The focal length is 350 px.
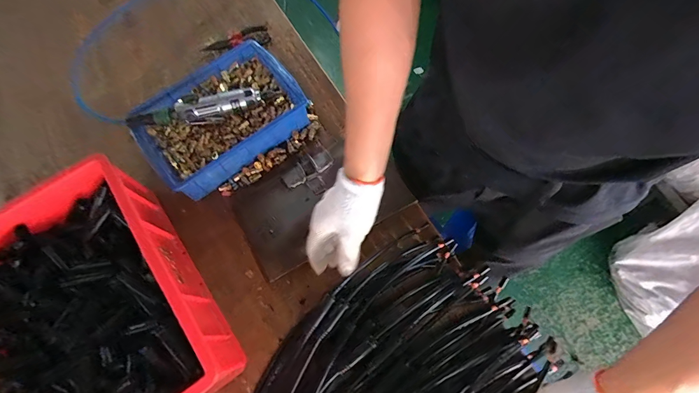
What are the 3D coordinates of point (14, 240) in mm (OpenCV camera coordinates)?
(-535, 71, 565)

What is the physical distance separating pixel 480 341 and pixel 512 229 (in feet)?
0.658

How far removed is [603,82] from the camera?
0.917ft

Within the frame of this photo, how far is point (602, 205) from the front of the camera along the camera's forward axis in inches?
19.31

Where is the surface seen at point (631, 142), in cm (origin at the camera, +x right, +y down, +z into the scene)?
(24.8, -4.8, 31.2)

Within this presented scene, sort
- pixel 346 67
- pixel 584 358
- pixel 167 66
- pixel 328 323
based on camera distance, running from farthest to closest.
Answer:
pixel 584 358 > pixel 167 66 > pixel 328 323 > pixel 346 67

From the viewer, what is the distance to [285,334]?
58.9cm

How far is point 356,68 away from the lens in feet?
1.324

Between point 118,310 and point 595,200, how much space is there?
704 millimetres

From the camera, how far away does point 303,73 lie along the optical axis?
78.5 cm

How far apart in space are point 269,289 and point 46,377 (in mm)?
315

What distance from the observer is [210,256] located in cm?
61.8

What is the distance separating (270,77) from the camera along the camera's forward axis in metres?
0.708

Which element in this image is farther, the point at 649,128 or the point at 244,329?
the point at 244,329

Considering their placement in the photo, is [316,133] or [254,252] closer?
[254,252]

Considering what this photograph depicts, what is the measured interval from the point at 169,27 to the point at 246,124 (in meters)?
0.313

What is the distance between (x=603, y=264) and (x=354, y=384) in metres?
1.223

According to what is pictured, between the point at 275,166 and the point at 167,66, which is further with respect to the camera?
the point at 167,66

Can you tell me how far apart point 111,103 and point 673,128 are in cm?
97.3

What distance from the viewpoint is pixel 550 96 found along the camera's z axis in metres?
0.324

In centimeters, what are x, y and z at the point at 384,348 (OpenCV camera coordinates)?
(5.2, 22.9, 53.4)

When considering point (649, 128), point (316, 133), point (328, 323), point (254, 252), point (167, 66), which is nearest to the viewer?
point (649, 128)

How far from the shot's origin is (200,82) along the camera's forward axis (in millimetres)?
701
